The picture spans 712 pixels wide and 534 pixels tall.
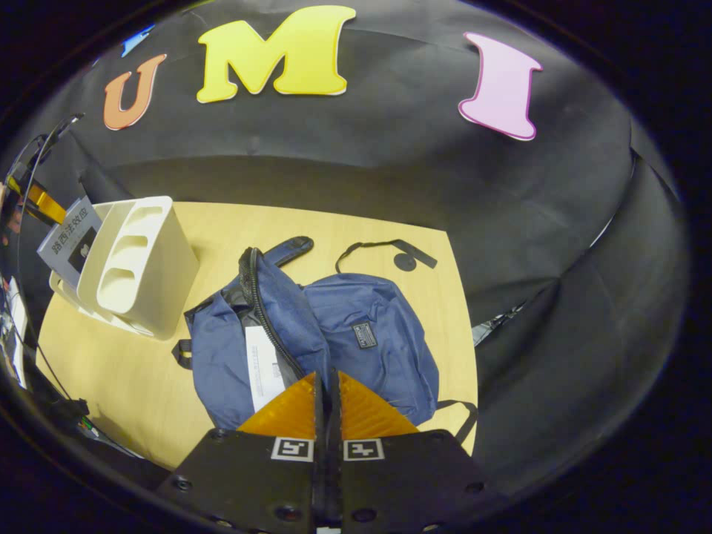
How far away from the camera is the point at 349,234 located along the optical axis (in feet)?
2.002

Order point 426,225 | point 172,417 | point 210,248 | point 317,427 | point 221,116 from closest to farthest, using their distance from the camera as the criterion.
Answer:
1. point 317,427
2. point 172,417
3. point 221,116
4. point 210,248
5. point 426,225

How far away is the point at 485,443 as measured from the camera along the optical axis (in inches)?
22.07

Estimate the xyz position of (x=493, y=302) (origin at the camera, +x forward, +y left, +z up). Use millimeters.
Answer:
(800, -516, -132)

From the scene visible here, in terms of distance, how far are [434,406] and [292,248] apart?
456 millimetres

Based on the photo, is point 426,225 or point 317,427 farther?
point 426,225

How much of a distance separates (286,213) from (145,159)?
522mm

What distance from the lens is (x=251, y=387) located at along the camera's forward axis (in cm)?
30.6

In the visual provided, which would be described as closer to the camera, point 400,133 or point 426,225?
point 400,133

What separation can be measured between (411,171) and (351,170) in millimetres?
133

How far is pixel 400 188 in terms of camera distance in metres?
0.547

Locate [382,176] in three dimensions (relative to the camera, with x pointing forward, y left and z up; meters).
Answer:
(0.519, -0.064, 0.233)

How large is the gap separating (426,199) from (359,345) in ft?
1.386

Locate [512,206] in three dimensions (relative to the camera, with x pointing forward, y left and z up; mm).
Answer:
(511, -399, 181)

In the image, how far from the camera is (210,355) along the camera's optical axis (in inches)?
12.76

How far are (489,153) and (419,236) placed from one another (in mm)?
317

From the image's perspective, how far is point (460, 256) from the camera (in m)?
0.691

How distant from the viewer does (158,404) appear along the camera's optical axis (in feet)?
0.868

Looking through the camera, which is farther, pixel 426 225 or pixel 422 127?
pixel 426 225

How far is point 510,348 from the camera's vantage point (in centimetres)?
77.6

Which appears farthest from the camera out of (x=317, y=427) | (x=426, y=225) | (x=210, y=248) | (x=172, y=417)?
(x=426, y=225)

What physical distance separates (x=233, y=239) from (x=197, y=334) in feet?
0.996

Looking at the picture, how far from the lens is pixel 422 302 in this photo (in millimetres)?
507
